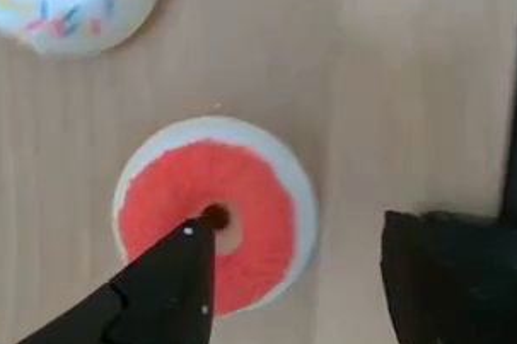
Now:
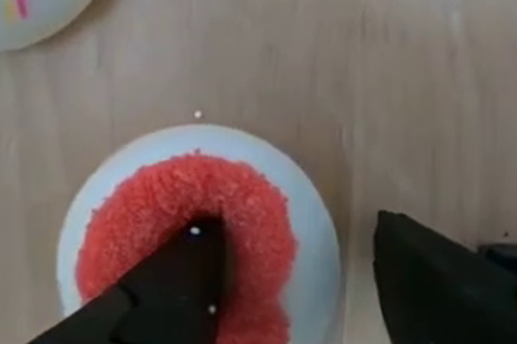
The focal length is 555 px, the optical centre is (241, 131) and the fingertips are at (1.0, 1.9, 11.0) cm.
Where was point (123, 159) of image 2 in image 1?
[156, 142]
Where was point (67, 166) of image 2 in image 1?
[120, 141]
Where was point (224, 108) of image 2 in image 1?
[235, 102]
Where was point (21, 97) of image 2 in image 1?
[90, 89]
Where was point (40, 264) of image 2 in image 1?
[97, 216]
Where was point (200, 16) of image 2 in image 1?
[221, 32]
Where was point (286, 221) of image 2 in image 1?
[274, 189]
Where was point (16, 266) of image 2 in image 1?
[80, 216]
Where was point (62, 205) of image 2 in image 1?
[116, 171]
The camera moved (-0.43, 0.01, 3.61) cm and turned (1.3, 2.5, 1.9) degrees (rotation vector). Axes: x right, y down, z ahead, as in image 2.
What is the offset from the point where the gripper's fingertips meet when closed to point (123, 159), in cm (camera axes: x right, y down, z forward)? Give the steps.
In image 1: (156, 142)
Lens distortion: small
Corrected for the turn = (156, 142) rotated by (-1.3, -2.5, -1.9) degrees = (132, 158)
Disparity in x = 132 − 123 = 9 px, too small to triangulate
Depth by eye ≈ 9.6 cm
Right of the camera = (x − centre x) × depth / focal length = (123 − 241) × 9.6 / 555 = -2.0 cm
Down from the camera = (y − centre y) × depth / focal length = (159 − 131) × 9.6 / 555 = 0.5 cm
Offset = (right, down, depth) − fingertips = (-2.0, 0.5, 9.6) − (1.0, 1.9, 11.0) = (-3.0, -1.4, -1.4) cm
Would closing now pinch that exact spot? no
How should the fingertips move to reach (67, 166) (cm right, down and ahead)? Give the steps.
In image 1: (120, 141)
Lens distortion: small
Corrected for the turn = (120, 141) rotated by (-1.3, -2.5, -1.9) degrees = (95, 158)
Disparity in x = 95 − 67 = 28 px
Pixels from centre = 95 − 241 = -146 px
Depth = (focal length × move right − pixels from centre × move ahead) / disparity = (555 × (-0.43) − (-146) × 3.61) / 28 = (-238.65 − (-527.06)) / 28 = 288.41 / 28 = 10.3 cm
Right of the camera = (x − centre x) × depth / focal length = (67 − 241) × 10.3 / 555 = -3.2 cm
Down from the camera = (y − centre y) × depth / focal length = (166 − 131) × 10.3 / 555 = 0.6 cm
Offset = (right, down, depth) − fingertips = (-3.2, 0.6, 10.3) − (1.0, 1.9, 11.0) = (-4.2, -1.3, -0.7) cm
Would closing now pinch that exact spot? maybe
